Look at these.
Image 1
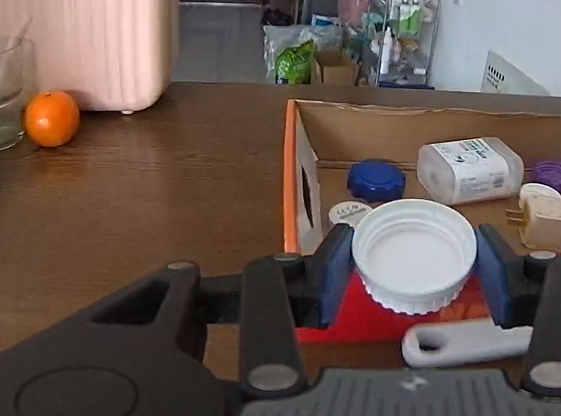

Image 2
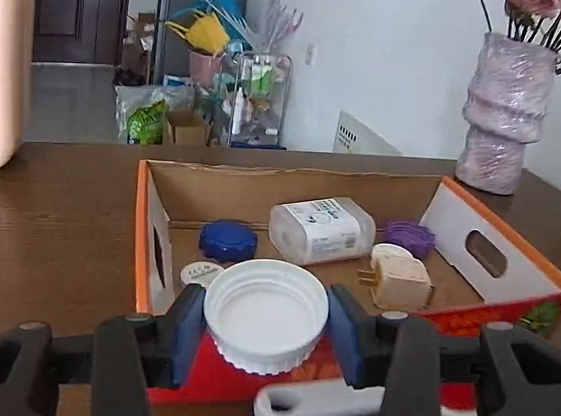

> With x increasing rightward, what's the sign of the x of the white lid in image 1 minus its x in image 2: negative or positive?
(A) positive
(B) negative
A
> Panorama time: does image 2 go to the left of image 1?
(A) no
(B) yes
A
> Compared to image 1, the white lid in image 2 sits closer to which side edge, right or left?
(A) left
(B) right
A
